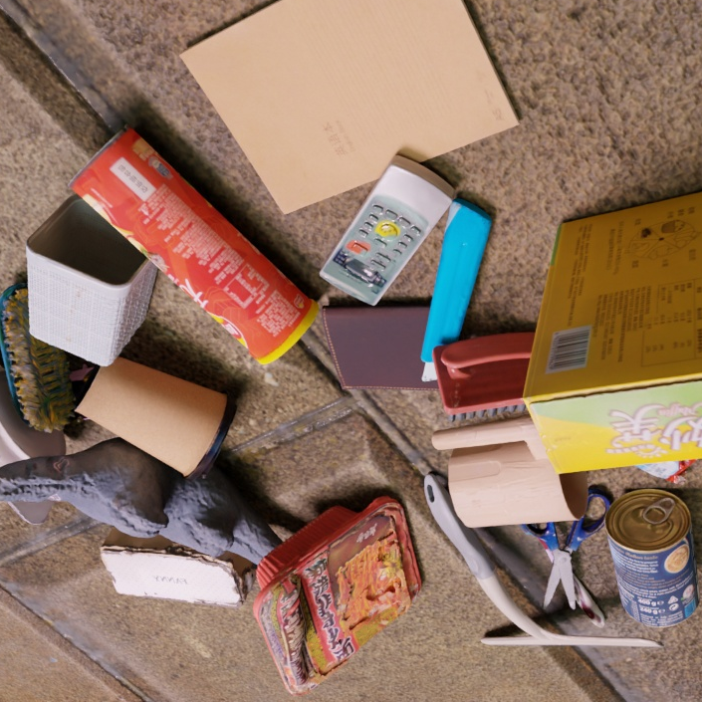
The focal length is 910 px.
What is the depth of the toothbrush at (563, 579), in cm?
93.0
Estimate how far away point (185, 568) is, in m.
1.02
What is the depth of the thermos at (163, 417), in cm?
85.7
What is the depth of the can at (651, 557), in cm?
84.7
